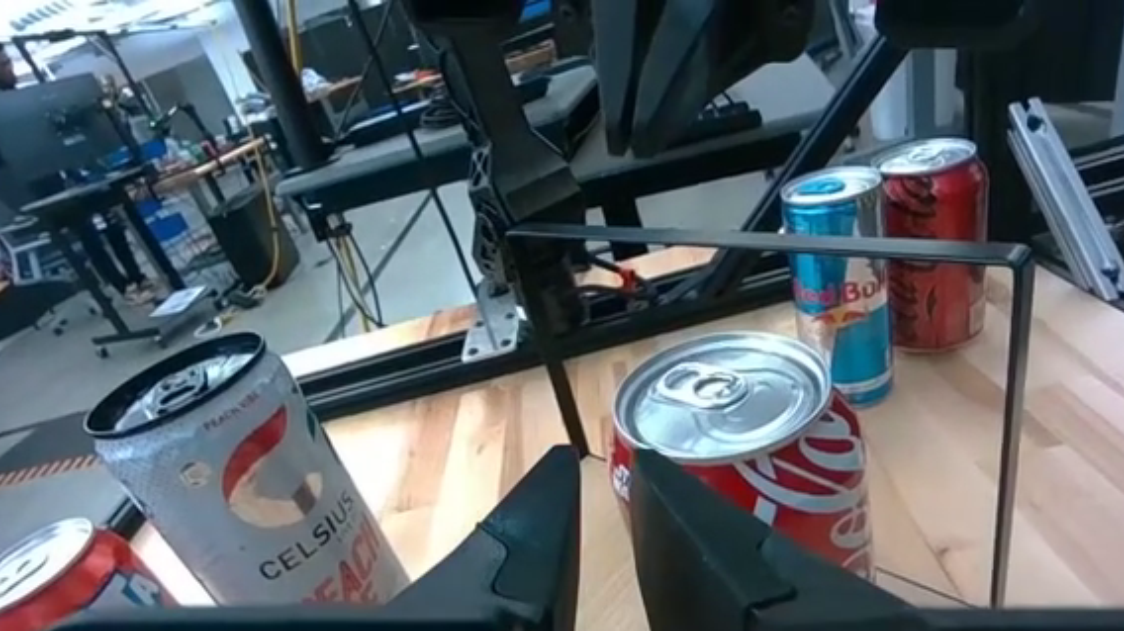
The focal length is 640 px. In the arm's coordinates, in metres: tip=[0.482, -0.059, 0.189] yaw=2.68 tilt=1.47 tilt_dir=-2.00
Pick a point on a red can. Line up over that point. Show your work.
Red can: at (72, 570)
Where the gripper would land: below the picture
Offset right in the picture: about -0.243 m
Offset up in the picture: about 0.115 m
Picture right, in the arm's axes = (cos(yaw), sin(yaw)) = (cos(2.68), sin(2.68)) = (-0.895, 0.445)
Picture up, in the arm's axes = (-sin(yaw), cos(yaw)) = (-0.445, -0.895)
Move = offset right * picture right + offset up * picture up = -0.243 * (-0.895, 0.445) + 0.115 * (-0.445, -0.895) = (0.166, -0.211) m
Goal = tip + move = (0.482, -0.059) + (0.166, -0.211) = (0.648, -0.270) m
Length of the move = sqrt(0.166^2 + (-0.211)^2) = 0.268 m
Already lined up (within 0.02 m)? 0.268 >= 0.02, so no
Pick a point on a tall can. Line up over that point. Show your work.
Tall can: at (216, 453)
Where the gripper would land: below the picture
Offset right in the picture: about -0.107 m
Offset up in the picture: about 0.057 m
Picture right, in the arm's axes = (cos(yaw), sin(yaw)) = (cos(2.68), sin(2.68)) = (-0.895, 0.445)
Picture up, in the arm's axes = (-sin(yaw), cos(yaw)) = (-0.445, -0.895)
Move = offset right * picture right + offset up * picture up = -0.107 * (-0.895, 0.445) + 0.057 * (-0.445, -0.895) = (0.070, -0.099) m
Goal = tip + move = (0.482, -0.059) + (0.070, -0.099) = (0.552, -0.158) m
Length of the move = sqrt(0.070^2 + (-0.099)^2) = 0.121 m
Already lined up (within 0.02 m)? 0.121 >= 0.02, so no
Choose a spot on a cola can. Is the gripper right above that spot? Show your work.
Cola can: at (731, 404)
Where the gripper would land: below the picture
Offset right in the picture: about 0.031 m
Offset up in the picture: about 0.046 m
Picture right, in the arm's axes = (cos(yaw), sin(yaw)) = (cos(2.68), sin(2.68)) = (-0.895, 0.445)
Picture up, in the arm's axes = (-sin(yaw), cos(yaw)) = (-0.445, -0.895)
Move = offset right * picture right + offset up * picture up = 0.031 * (-0.895, 0.445) + 0.046 * (-0.445, -0.895) = (-0.048, -0.027) m
Goal = tip + move = (0.482, -0.059) + (-0.048, -0.027) = (0.434, -0.086) m
Length of the move = sqrt((-0.048)^2 + (-0.027)^2) = 0.055 m
Lined up (within 0.02 m)? 0.055 >= 0.02, so no
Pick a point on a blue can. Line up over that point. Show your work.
Blue can: at (832, 208)
Where the gripper would land: below the picture
Offset right in the picture: about 0.132 m
Offset up in the picture: about 0.247 m
Picture right, in the arm's axes = (cos(yaw), sin(yaw)) = (cos(2.68), sin(2.68)) = (-0.895, 0.445)
Picture up, in the arm's axes = (-sin(yaw), cos(yaw)) = (-0.445, -0.895)
Move = offset right * picture right + offset up * picture up = 0.132 * (-0.895, 0.445) + 0.247 * (-0.445, -0.895) = (-0.228, -0.162) m
Goal = tip + move = (0.482, -0.059) + (-0.228, -0.162) = (0.254, -0.221) m
Length of the move = sqrt((-0.228)^2 + (-0.162)^2) = 0.280 m
Already lined up (within 0.02 m)? 0.280 >= 0.02, so no
